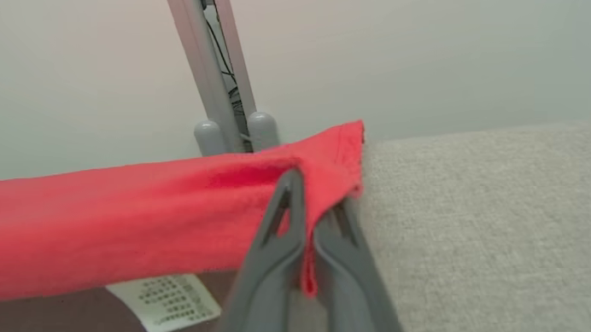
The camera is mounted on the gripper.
Measured from the camera, the surface at <372, 77> is 22 inches away.
From the viewpoint of this photo, the metal rail at <197, 2> is 20 inches away.
Relative to the camera, the surface at <505, 258> sits at a depth of 7 inches.
The surface at <136, 7> has a depth from the camera of 20 inches.
Looking through the camera, the surface at <74, 122> is about 24 inches away.
Of the surface at <219, 70> and the surface at <479, 282>, the more remote from the camera is the surface at <219, 70>.
